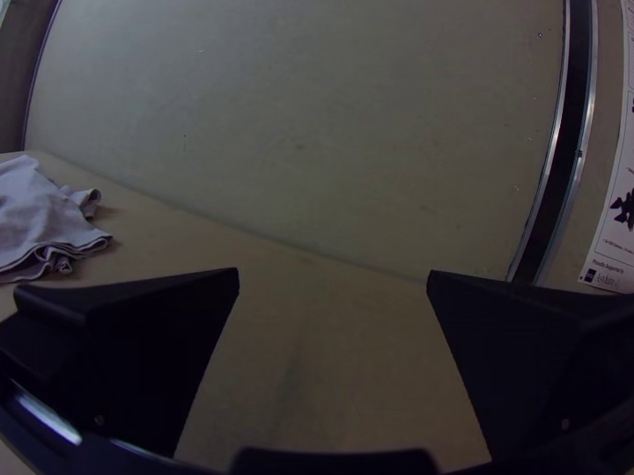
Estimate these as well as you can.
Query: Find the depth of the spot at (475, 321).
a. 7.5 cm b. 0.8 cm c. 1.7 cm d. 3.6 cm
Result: a. 7.5 cm
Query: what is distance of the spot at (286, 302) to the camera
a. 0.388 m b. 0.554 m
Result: a. 0.388 m
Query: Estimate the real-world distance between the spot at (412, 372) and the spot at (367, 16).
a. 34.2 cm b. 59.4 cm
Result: b. 59.4 cm
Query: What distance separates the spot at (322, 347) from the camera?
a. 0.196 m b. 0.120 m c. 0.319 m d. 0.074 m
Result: c. 0.319 m
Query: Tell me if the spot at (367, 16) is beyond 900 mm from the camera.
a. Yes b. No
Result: b. No
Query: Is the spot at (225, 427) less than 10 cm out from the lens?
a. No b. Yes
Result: a. No
